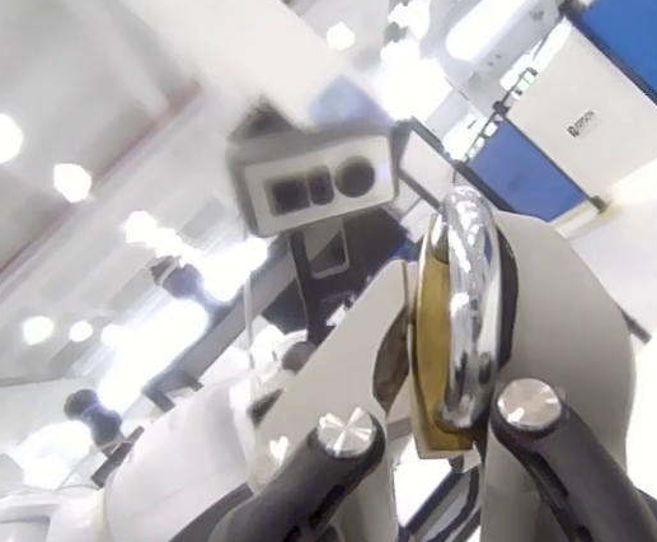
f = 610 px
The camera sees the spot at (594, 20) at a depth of 9 feet.
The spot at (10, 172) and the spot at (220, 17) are 7 feet apart.
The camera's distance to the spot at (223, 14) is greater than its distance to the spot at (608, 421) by 12 feet.
